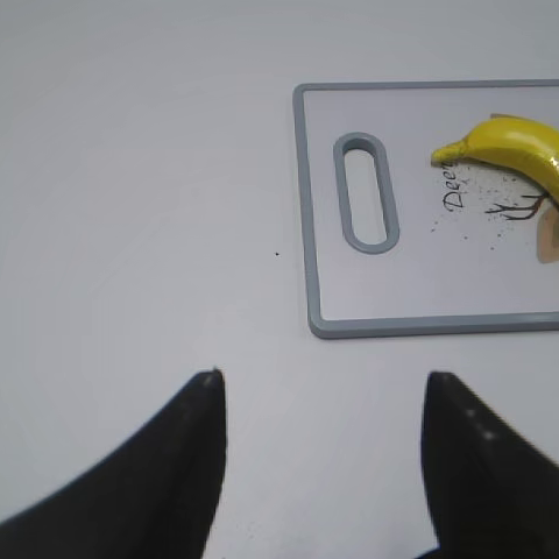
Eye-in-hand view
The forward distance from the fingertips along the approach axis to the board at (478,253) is 26.7 cm.
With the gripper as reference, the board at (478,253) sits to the right.
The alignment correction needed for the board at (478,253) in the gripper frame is 10.8 cm to the right and 5.9 cm down.
